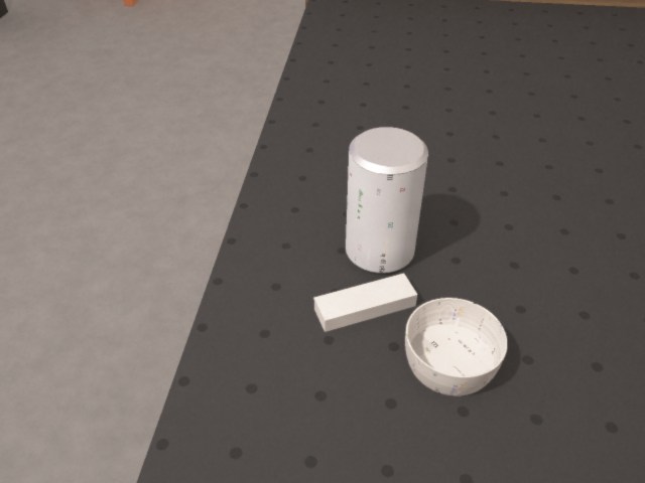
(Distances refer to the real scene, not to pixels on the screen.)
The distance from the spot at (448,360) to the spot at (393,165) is 16.4 cm.
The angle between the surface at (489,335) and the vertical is 11°.
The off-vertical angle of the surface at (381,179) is 0°.
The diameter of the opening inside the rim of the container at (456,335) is 7.6 cm.
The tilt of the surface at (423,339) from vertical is 90°.
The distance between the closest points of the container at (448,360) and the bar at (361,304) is 2.4 cm.
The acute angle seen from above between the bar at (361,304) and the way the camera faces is 70°.
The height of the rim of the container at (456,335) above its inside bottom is 2.8 cm.
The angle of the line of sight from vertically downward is 47°.
